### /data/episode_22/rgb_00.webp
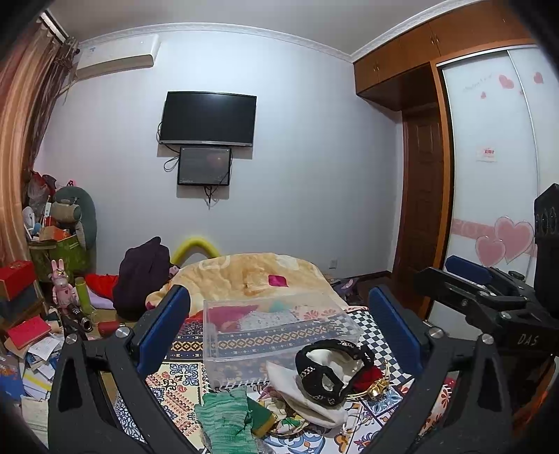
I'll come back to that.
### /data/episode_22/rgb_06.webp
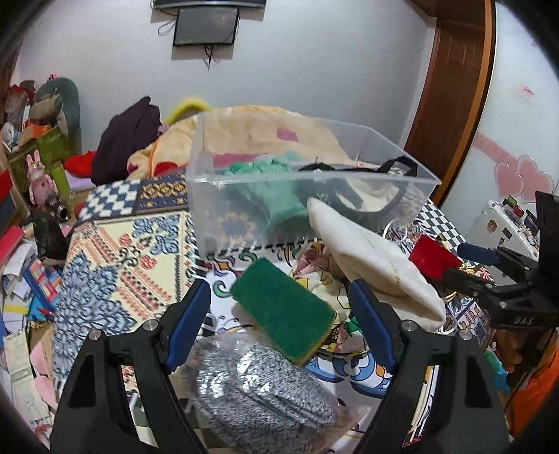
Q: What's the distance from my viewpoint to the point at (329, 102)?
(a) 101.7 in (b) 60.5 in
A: b
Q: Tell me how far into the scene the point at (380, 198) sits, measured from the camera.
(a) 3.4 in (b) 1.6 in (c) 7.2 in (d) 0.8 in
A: c
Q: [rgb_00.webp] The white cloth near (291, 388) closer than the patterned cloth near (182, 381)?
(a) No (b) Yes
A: b
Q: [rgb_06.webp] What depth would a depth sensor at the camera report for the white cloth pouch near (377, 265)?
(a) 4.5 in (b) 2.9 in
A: a
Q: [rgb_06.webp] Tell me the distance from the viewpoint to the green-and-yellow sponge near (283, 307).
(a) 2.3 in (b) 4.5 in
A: b
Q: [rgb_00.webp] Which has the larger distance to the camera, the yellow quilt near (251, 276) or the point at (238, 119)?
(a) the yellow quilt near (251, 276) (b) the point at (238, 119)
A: b
